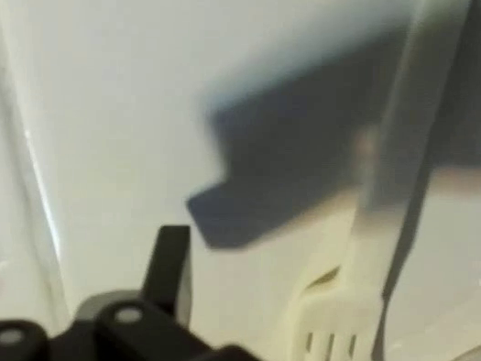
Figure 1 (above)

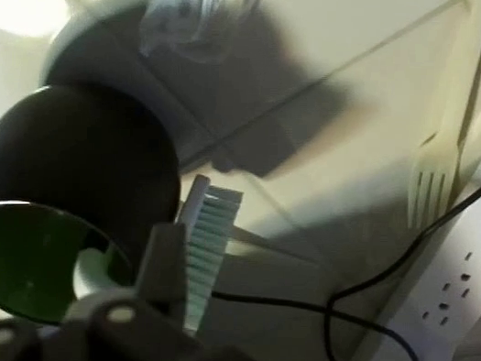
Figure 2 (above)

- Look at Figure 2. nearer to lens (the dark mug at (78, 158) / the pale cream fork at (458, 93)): the dark mug
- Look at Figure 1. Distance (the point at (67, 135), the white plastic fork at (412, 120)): 2.9 inches
